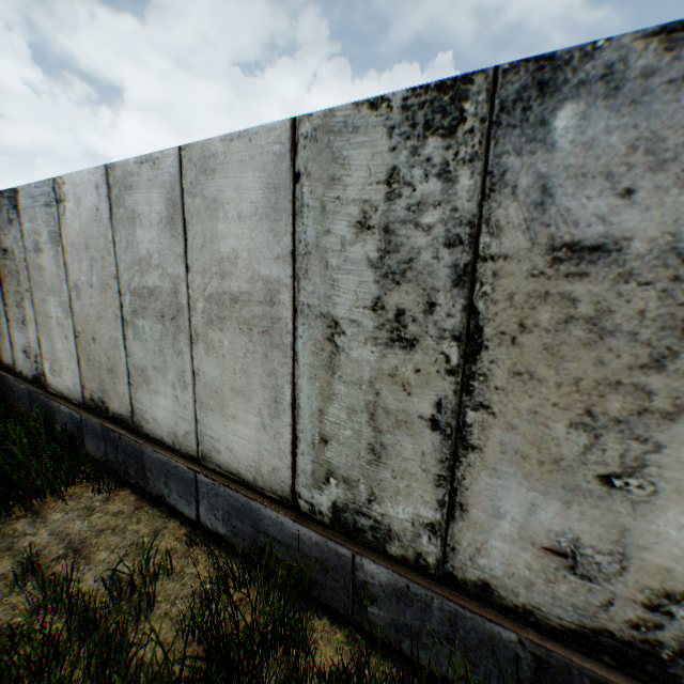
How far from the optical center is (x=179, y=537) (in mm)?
3344

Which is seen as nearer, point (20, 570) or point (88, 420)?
point (20, 570)

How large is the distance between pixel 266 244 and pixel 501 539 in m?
2.46

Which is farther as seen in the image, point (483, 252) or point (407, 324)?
point (407, 324)

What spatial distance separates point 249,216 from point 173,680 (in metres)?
2.99

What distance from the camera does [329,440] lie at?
254cm

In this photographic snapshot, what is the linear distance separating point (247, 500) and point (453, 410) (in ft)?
6.99

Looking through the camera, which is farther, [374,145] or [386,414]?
[386,414]

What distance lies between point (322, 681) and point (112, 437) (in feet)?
11.7

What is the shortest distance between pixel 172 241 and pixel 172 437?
2032 millimetres

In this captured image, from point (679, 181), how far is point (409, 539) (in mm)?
2369

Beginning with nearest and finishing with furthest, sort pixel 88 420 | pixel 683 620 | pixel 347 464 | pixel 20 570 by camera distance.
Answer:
pixel 683 620 < pixel 347 464 < pixel 20 570 < pixel 88 420

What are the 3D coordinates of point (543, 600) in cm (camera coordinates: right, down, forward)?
(113, 145, 192)

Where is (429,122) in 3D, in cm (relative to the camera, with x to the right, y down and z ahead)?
(47, -117, 183)

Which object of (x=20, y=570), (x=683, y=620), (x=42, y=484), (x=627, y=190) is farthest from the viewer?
(x=42, y=484)

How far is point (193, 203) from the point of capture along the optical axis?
2.89 m

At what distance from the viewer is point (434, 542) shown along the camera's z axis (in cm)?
222

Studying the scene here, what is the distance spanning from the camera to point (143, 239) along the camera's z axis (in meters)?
3.35

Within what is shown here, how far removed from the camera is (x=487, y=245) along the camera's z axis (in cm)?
178

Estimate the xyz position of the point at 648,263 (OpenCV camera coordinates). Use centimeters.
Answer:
(131, -34, 147)

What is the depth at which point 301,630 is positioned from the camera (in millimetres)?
2506

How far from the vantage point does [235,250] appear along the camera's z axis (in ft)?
8.94

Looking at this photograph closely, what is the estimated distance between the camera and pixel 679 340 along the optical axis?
1.46 metres
